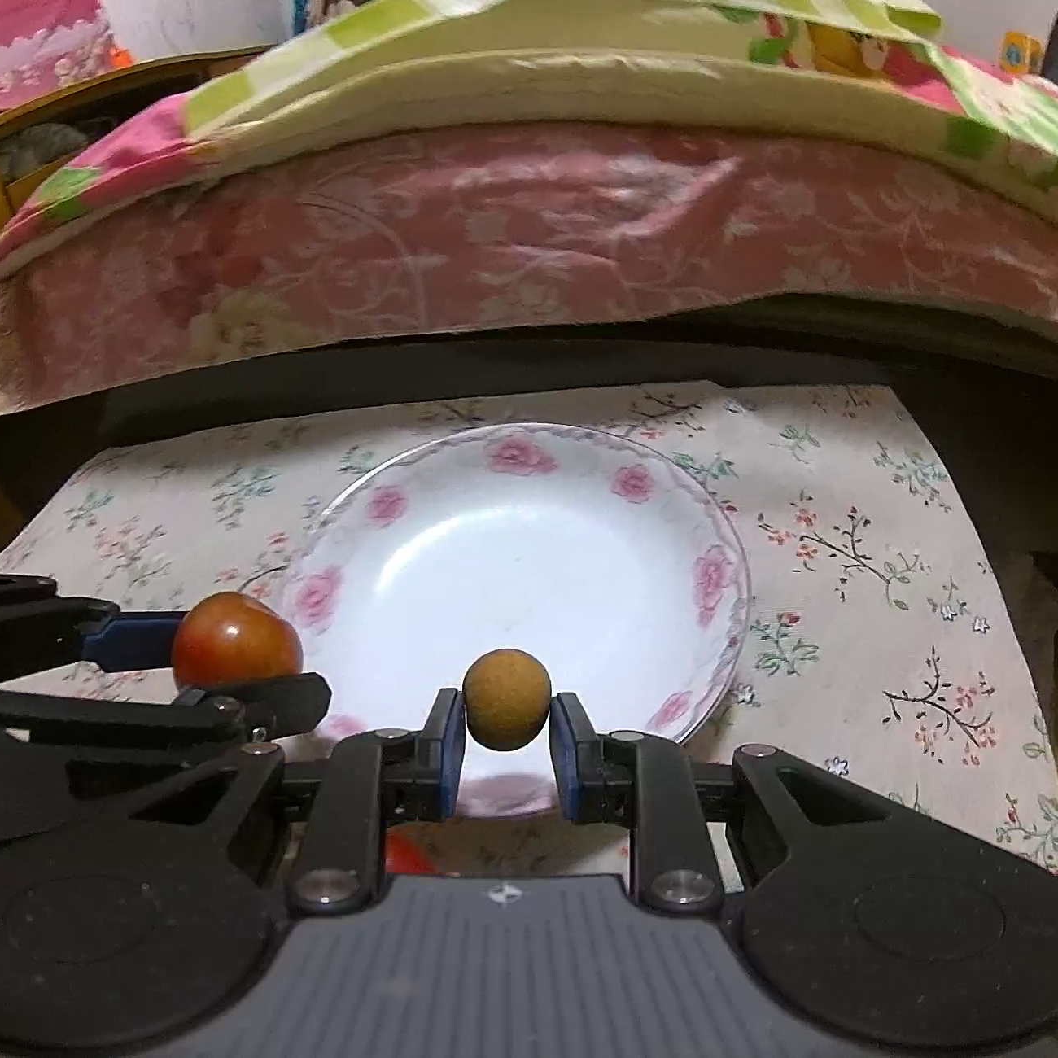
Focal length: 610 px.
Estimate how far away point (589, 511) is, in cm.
26.8
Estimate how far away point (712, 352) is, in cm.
29.5
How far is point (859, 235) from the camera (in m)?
0.24
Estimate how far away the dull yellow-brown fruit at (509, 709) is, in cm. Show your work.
Physical size ≈ 2.3 cm
Edge pixels: (501, 650), (515, 749)
Size in the image = √((515 - 501)² + (749 - 650)²) = 100 px
Depth = focal length × physical size / size in the image = 610 × 2.3 / 100 = 14.0 cm
